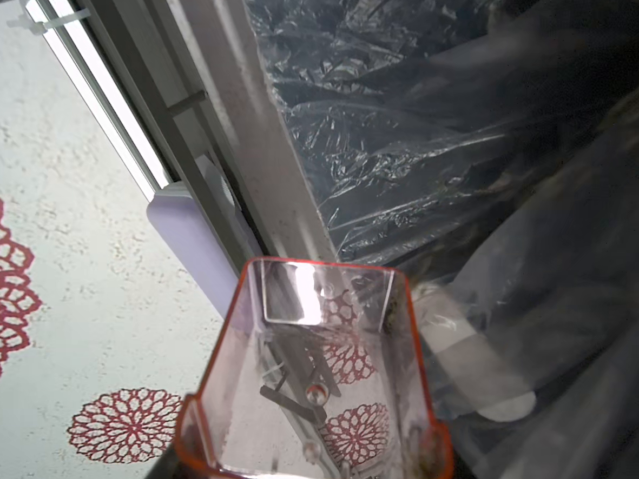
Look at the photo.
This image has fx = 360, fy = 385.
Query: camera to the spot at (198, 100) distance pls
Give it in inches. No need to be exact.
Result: About 10 in from the camera.
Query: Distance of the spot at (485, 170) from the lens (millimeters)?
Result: Roughly 180 mm from the viewpoint.
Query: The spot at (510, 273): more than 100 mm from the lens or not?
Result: Yes.
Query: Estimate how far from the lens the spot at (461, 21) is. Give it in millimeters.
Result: It's about 173 mm away.
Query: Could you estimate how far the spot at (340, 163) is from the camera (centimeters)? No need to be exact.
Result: Maybe 20 cm.
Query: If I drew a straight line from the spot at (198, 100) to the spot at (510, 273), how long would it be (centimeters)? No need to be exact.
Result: Somewhere around 21 cm.
